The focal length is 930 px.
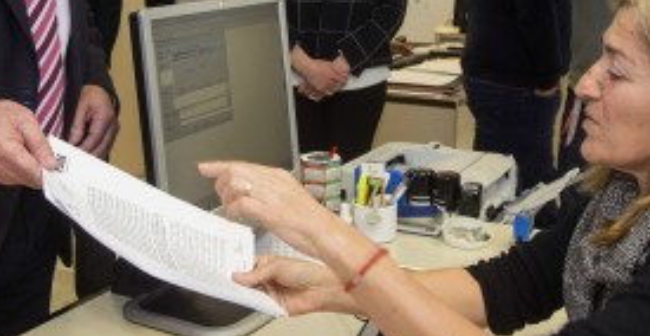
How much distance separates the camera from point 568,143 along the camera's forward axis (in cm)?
233

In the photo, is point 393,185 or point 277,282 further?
point 393,185

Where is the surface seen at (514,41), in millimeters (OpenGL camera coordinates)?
(547, 371, -2741)

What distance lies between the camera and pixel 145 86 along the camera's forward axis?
4.34 ft

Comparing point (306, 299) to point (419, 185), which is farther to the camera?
point (419, 185)

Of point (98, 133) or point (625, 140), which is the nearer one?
point (625, 140)

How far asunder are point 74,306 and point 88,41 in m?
0.43

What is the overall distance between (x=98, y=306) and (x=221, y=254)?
0.64m

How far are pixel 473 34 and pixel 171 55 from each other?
161 centimetres

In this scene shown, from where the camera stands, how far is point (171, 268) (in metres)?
0.94

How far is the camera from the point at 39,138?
999mm

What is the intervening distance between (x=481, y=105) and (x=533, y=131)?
169mm

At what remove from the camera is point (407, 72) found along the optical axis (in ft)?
12.9

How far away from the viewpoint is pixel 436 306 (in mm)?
968

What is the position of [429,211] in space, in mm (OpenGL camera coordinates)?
(214, -89, -1980)

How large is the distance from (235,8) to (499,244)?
2.44 feet

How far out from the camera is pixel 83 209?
96 centimetres

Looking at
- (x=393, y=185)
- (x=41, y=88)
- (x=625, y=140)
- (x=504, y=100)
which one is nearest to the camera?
(x=625, y=140)

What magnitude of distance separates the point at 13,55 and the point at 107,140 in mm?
214

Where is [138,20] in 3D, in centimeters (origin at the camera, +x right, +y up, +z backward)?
(-27, 21, -130)

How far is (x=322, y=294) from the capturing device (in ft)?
3.92

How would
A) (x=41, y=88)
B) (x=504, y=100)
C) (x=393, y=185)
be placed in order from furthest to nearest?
(x=504, y=100) > (x=393, y=185) > (x=41, y=88)

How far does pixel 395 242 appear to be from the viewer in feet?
6.20
